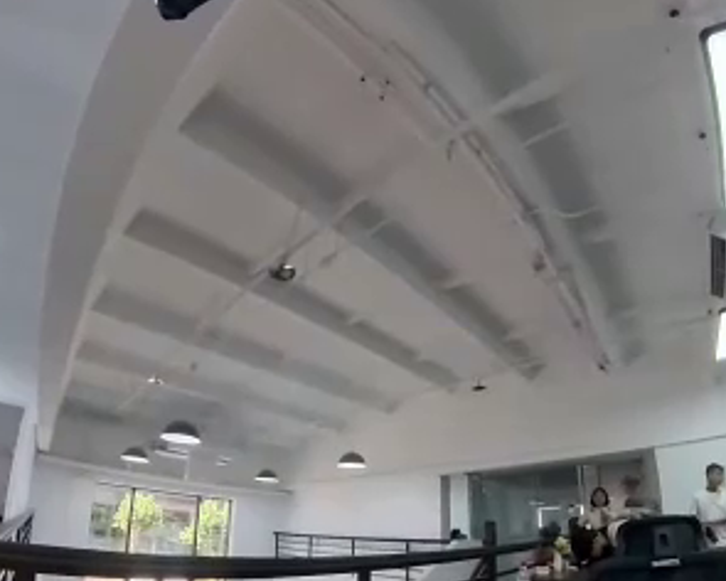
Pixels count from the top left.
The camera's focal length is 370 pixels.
[request] How far back from the lens is the point at 294,498? Report lengths in metres. Just the number.
[reply] 6.55
[request] Range to the point at 382,289? Report lengths in metres. Just the number.
[reply] 4.26
[request] From where this photo was taken, how far away is the point at 89,203? Report lengths in metres. Just the number.
[reply] 1.22
[request] What distance separates the point at 318,370 from the camera? Report lengths in metres. Just the number.
[reply] 5.94
[request] Any idea how far the point at 331,269 is from the point at 658,259? Report lengths in metres. Just the number.
[reply] 3.20
[request] Depth-wise, the point at 331,269 or the point at 210,355: which comes first?
[reply] point at 331,269
[request] does the point at 658,259 exceed 7 metres in distance from the camera
[reply] No
